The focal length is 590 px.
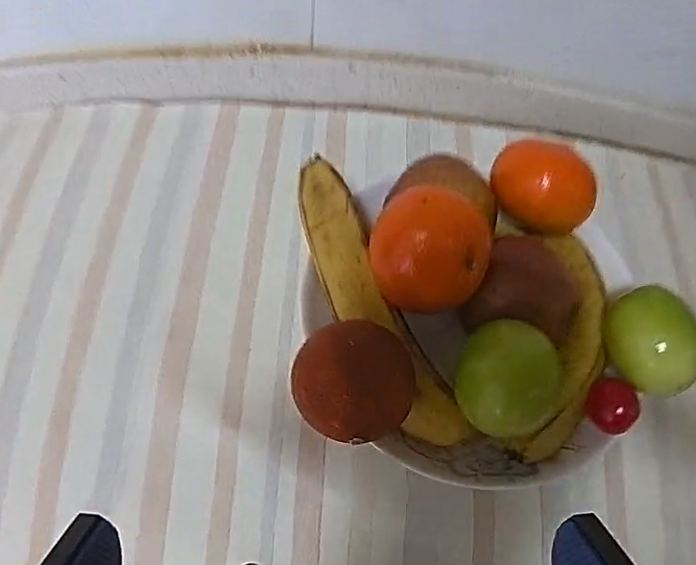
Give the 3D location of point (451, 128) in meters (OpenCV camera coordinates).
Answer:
(0.079, -0.119, 0.437)

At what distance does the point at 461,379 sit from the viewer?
10.27 inches

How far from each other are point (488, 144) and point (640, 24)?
0.499ft

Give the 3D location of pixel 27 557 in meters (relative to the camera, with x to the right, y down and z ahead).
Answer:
(-0.175, 0.145, 0.259)

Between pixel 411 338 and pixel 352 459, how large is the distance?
74 millimetres

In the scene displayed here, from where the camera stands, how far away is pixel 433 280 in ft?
0.876

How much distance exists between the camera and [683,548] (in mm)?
287

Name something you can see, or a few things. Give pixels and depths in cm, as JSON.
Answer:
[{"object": "small red fruit", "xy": [611, 406], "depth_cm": 28.2}, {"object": "white bowl", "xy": [522, 471], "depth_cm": 28.2}, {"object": "brown round fruit", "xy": [351, 380], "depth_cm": 24.6}]

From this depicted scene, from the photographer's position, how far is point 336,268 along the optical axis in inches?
12.00

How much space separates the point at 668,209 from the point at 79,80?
47.1 cm

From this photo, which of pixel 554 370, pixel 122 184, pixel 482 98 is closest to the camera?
pixel 554 370

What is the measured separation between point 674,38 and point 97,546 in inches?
17.99

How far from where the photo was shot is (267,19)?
38.3 cm

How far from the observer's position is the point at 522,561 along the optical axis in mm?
281

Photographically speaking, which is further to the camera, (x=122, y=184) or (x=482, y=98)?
(x=482, y=98)

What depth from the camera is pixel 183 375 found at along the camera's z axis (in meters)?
0.320

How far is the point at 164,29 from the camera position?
0.386 m

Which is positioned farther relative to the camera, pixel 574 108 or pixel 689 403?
pixel 574 108
